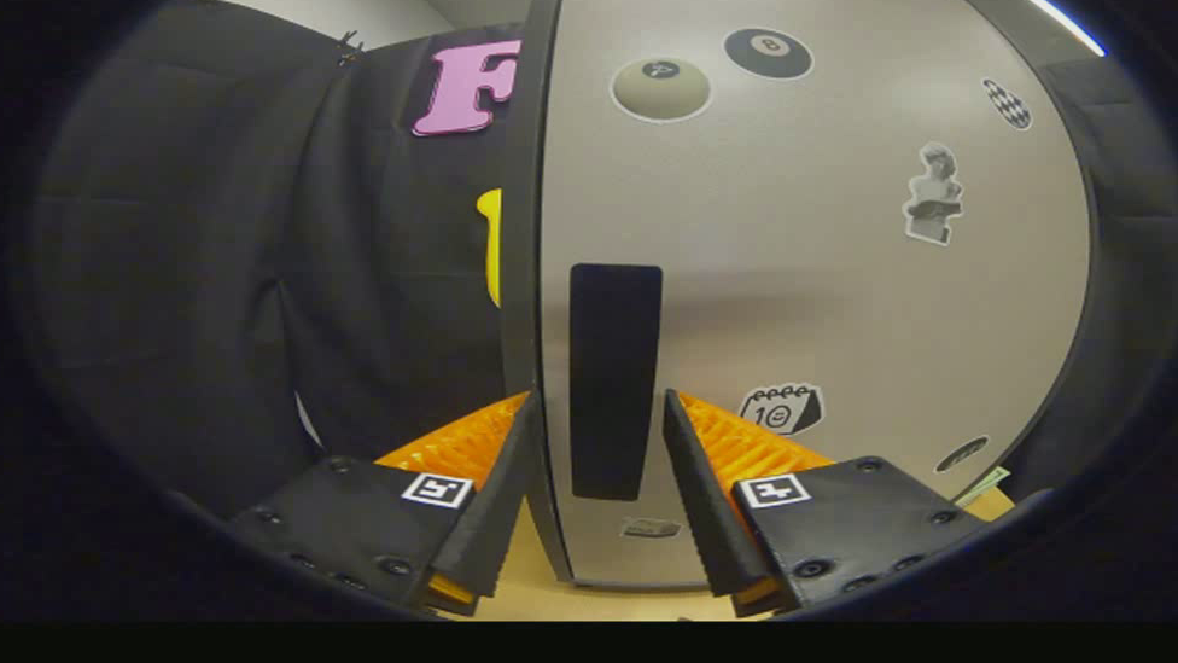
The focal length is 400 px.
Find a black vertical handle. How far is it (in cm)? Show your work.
Position in the image: (613, 378)
Edges: (568, 380), (653, 384)
Size in pixels = √((653 − 568)² + (384 − 380)²) = 85 px
True size ≈ 3.8 cm
Distance = focal length × true size / size in pixels = 400 × 3.8 / 85 = 17.9 cm
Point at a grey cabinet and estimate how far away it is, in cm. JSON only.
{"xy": [818, 277], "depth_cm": 15.1}
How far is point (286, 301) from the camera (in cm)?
69.3
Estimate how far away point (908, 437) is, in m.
0.16
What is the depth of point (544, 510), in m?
0.20
